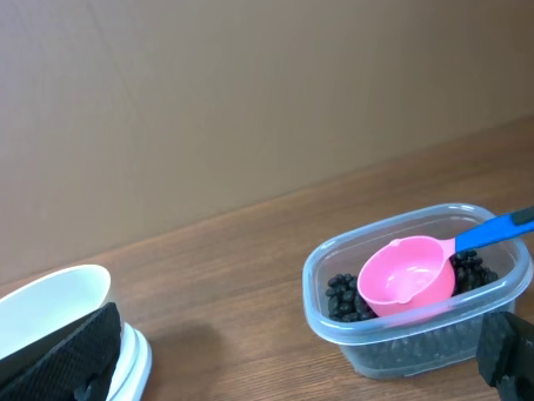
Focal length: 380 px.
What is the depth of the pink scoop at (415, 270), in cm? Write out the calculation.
True span ≈ 7.2 cm
Edge pixels: (358, 285), (449, 262)
Apparent span = √((449 − 358)² + (285 − 262)²) = 94 px
Depth = focal length × true span / apparent span = 380 × 7.2 / 94 = 29.1 cm
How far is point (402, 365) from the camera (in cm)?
26.7
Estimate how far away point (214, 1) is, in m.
0.520
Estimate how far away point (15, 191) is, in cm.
61.5
